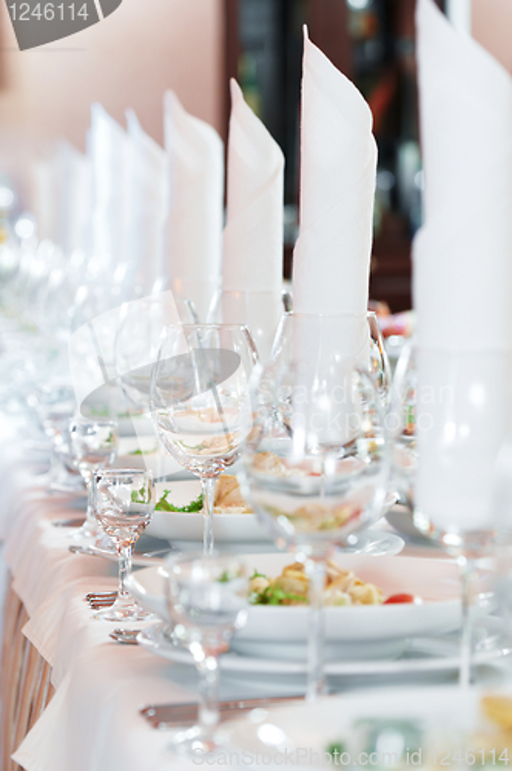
Next, the distance between the white plate at pixel column 338, row 668 and the dinner plate at pixel column 346, row 619. Report lengths in metres. Tell me briefly.
Estimated: 0.036 m.
Next, the distance between the wine glass at pixel column 316, row 451 and the point at column 495, row 101. Report lengths in metres. Tell me briefly.
Estimated: 0.246 m.
Next, the distance between the point at column 489, row 255 and the cutlery at pixel column 192, row 710. Report lengths in metres. Tell me briefly.
Estimated: 0.326 m.
Next, the distance between the point at column 279, row 403 and the point at column 451, row 164. Report lengths in metres. Tell me briefly.
Estimated: 0.184 m.
Depth reading at the wine glass at pixel column 316, row 451? Report lengths in metres. Tell me briefly.
Estimated at 0.956 m.
